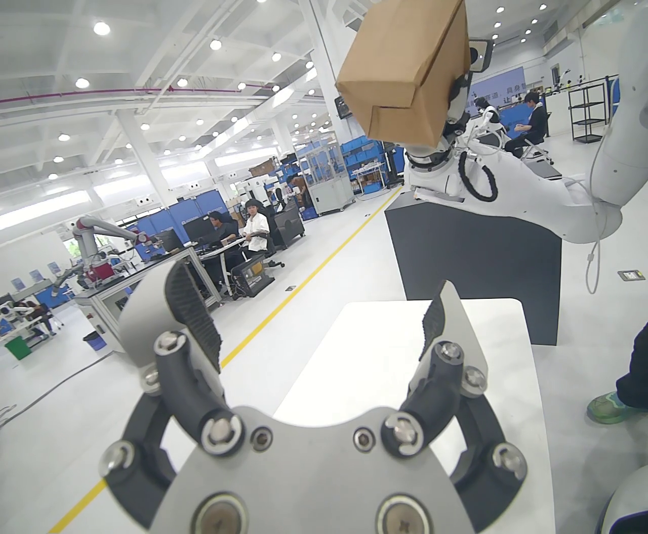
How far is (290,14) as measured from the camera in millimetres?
4208

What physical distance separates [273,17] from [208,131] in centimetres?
333.3

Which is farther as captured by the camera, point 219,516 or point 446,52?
point 446,52

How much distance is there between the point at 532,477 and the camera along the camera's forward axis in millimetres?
351

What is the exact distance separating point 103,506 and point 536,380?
217.9cm

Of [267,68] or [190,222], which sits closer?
[190,222]

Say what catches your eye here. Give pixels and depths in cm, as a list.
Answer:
- carton (405, 76): 16.2 cm
- dark mat (470, 258): 120.4 cm

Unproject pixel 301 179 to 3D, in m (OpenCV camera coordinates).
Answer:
(-0.348, -2.149, 5.704)

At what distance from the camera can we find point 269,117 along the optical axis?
21.606 feet

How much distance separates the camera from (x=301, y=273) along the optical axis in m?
3.26

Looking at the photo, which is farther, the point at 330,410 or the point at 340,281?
the point at 340,281

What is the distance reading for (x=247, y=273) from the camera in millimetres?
3199

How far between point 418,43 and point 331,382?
720 mm

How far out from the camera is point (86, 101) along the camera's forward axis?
3.95 m

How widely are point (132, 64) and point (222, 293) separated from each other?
4293 mm

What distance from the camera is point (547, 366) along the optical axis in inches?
45.09

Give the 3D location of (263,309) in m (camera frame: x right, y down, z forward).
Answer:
(-0.595, 0.449, 2.732)

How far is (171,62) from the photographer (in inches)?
161.77
